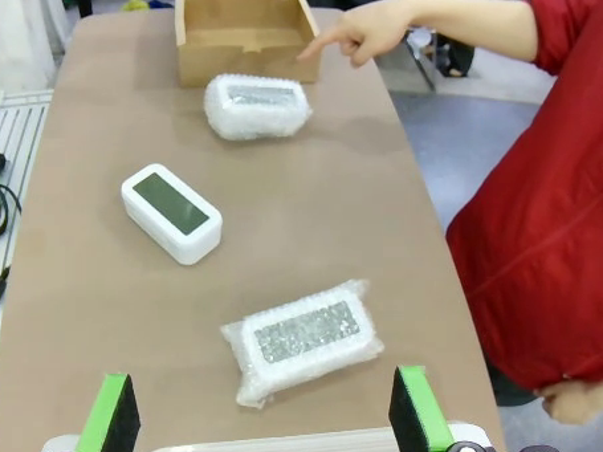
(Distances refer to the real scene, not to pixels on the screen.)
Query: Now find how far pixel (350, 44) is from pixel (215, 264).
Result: 368 millimeters
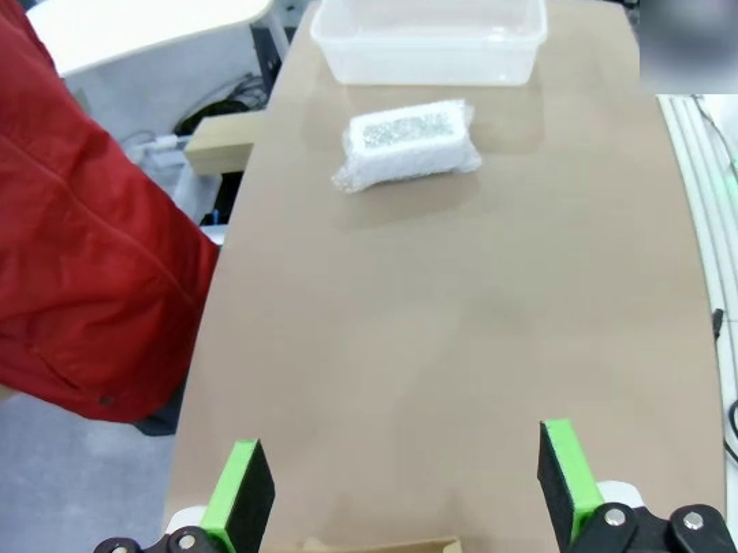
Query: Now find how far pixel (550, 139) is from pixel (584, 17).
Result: 339 millimeters
